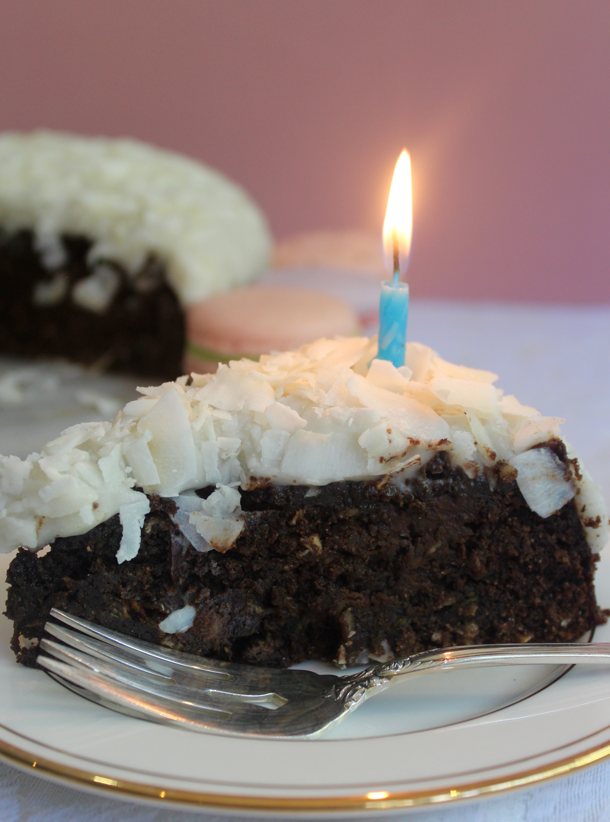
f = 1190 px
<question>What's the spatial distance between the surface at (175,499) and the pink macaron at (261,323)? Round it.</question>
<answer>15 centimetres</answer>
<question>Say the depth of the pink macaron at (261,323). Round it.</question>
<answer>33 centimetres</answer>
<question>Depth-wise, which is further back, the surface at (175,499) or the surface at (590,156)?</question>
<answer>the surface at (590,156)</answer>
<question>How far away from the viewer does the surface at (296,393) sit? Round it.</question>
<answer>19 centimetres</answer>
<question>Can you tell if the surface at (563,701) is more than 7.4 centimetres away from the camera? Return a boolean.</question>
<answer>true</answer>
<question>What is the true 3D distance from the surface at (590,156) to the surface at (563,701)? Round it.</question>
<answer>32 centimetres</answer>
